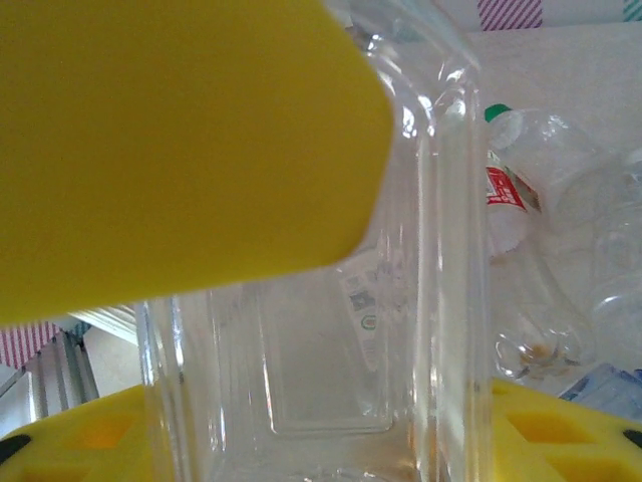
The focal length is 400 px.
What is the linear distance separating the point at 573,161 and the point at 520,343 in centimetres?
14.1

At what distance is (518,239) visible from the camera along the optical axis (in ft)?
1.03

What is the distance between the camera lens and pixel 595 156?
28.4 centimetres

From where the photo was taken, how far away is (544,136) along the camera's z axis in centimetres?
34.4

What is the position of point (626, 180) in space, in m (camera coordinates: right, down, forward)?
(0.226, -0.045, 0.285)

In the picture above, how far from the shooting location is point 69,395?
1.643 feet

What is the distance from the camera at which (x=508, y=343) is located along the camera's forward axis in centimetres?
27.3

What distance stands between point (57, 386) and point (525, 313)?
1.884 ft

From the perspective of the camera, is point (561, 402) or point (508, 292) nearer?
point (561, 402)

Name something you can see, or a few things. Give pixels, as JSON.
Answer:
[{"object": "clear bottle", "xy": [331, 332]}]

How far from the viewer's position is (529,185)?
305mm

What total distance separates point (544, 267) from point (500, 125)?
0.14 m

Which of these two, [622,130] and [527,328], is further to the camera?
[622,130]

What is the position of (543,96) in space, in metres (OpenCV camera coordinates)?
(0.244, -0.156, 0.420)

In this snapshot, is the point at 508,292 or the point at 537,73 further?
the point at 537,73

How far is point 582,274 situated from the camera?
287 millimetres

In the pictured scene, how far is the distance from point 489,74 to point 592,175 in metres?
0.26

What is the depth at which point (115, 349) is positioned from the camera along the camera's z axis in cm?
51.4
